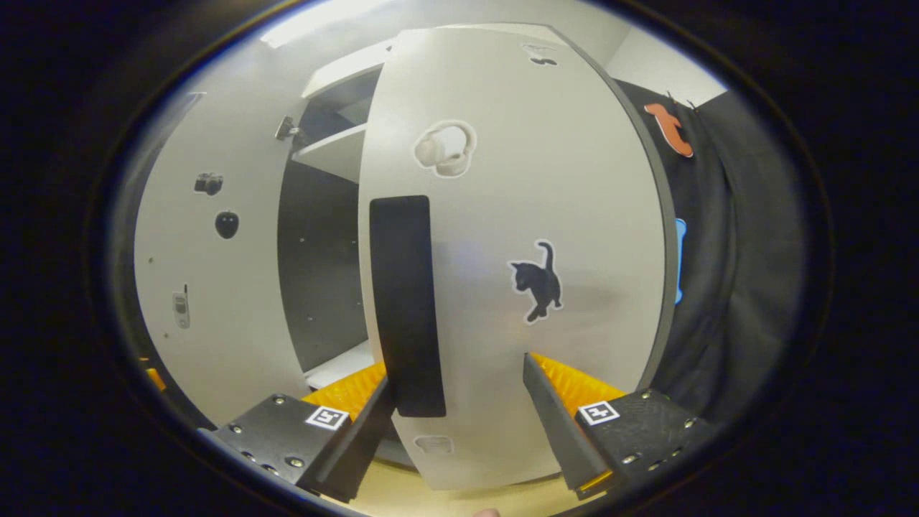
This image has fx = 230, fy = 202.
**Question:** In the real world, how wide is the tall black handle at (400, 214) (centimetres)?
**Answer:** 3.1cm

